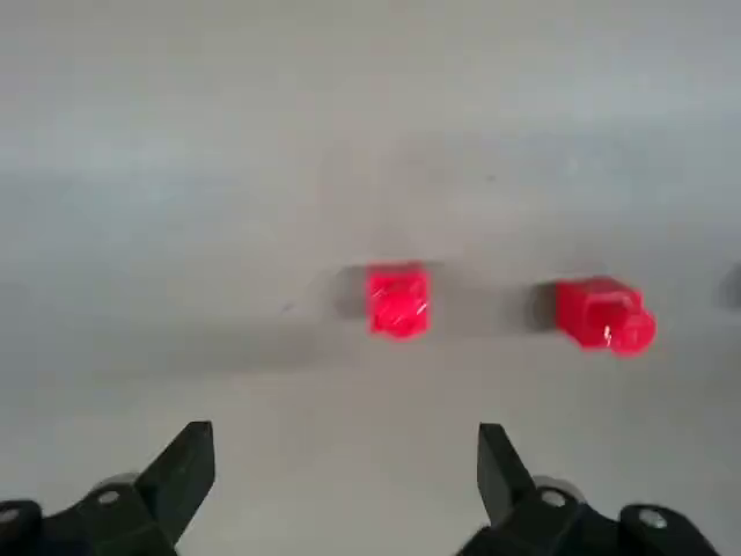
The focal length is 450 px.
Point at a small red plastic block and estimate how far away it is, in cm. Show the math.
Pixel: (600, 312)
Endpoints: (556, 316), (653, 316)
Size in the image = 653 - 556 = 97 px
Actual size ≈ 5.7 cm
Depth = focal length · actual size / size in the image = 450 · 5.7 / 97 = 26.4 cm
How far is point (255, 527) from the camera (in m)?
0.33
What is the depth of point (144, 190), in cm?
27.1
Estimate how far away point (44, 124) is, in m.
0.26
